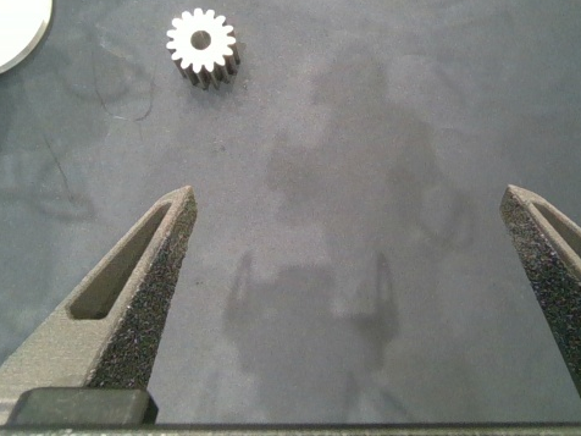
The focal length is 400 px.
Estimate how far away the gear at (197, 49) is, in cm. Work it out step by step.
Real size ≈ 4.7 cm
Edges: (172, 55), (235, 41)
Size in pixels = √((235 - 172)² + (55 - 41)²) = 65 px
Depth = focal length × real size / size in pixels = 400 × 4.7 / 65 = 28.9 cm
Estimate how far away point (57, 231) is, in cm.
29.9
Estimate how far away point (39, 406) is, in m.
0.060
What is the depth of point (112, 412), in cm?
6.0
